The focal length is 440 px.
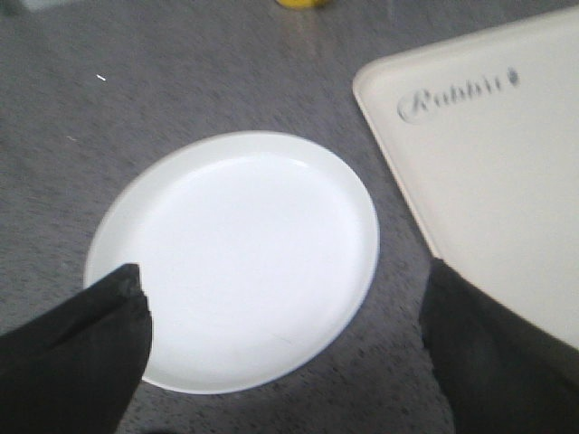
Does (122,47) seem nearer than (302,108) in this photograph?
No

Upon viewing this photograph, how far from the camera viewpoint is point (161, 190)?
1.075ft

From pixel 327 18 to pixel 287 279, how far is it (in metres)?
0.28

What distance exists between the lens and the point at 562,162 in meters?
0.29

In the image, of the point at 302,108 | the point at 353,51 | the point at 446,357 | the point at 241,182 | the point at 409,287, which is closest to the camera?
the point at 446,357

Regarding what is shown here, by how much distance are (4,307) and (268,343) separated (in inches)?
7.24

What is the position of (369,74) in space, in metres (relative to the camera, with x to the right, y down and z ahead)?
(0.065, -0.101, 0.367)

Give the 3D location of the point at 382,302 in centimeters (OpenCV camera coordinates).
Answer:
(5.4, 6.2, 26.3)

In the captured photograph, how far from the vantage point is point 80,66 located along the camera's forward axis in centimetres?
45.0

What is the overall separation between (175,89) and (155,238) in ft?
0.52

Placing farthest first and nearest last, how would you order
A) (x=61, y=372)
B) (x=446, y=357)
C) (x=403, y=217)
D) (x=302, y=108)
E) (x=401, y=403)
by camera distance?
(x=302, y=108)
(x=403, y=217)
(x=401, y=403)
(x=446, y=357)
(x=61, y=372)

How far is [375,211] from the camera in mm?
300

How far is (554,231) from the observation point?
0.27 metres

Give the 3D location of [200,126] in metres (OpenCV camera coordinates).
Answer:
(-0.076, -0.060, 0.376)

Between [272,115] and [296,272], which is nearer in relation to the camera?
[296,272]

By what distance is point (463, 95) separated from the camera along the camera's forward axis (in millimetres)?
342

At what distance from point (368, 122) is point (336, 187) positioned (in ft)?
0.20

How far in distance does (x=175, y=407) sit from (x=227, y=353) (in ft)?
0.13

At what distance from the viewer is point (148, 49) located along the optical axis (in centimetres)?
45.0

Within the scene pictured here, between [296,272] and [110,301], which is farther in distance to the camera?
[296,272]

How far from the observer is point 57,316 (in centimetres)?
7.9

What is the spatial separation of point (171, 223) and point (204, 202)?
28mm

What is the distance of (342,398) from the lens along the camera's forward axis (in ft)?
0.78
